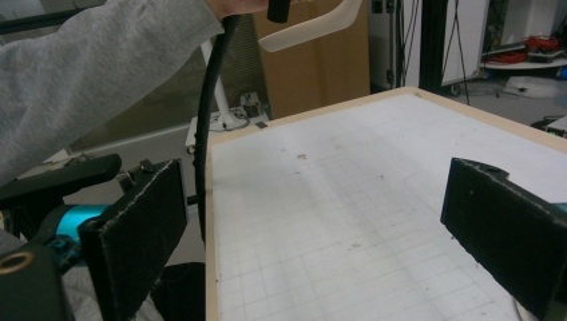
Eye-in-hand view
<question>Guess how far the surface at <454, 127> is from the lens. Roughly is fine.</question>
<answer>0.53 m</answer>
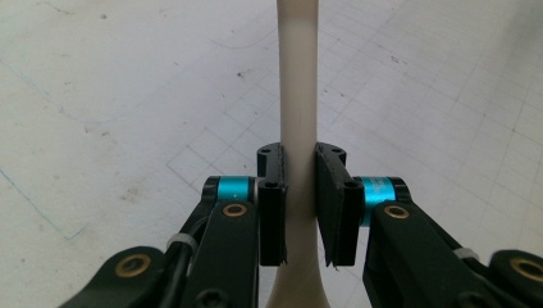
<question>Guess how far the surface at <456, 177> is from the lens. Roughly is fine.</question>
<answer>0.20 m</answer>
